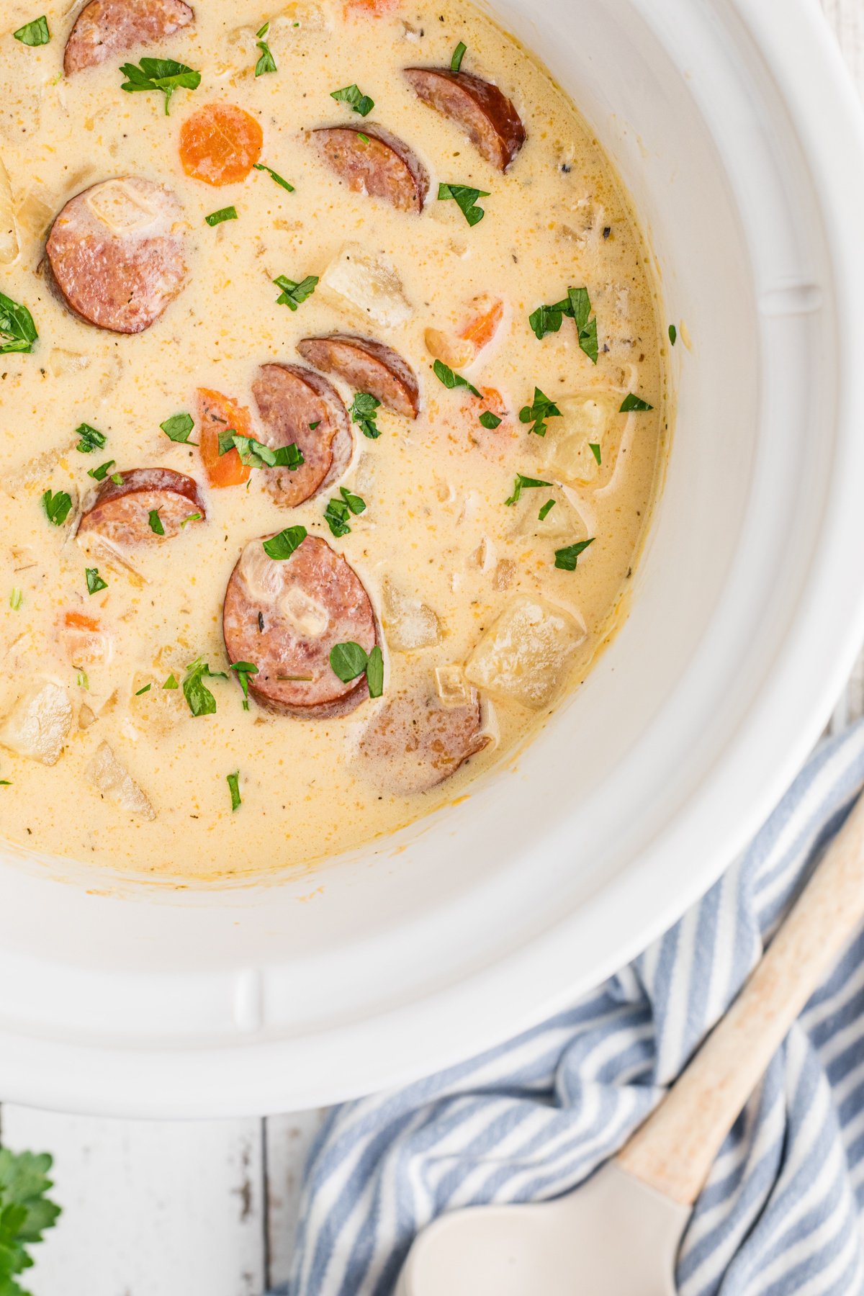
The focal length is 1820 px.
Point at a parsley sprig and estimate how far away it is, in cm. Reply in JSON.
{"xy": [160, 77], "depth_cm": 38.8}
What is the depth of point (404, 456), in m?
0.39
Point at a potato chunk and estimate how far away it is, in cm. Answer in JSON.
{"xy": [525, 652], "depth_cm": 40.3}
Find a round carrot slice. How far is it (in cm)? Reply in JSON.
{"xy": [220, 144], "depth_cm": 38.9}
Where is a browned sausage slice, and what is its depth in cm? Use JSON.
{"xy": [298, 628], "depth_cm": 39.5}
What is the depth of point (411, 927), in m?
0.37
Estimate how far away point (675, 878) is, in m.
0.35
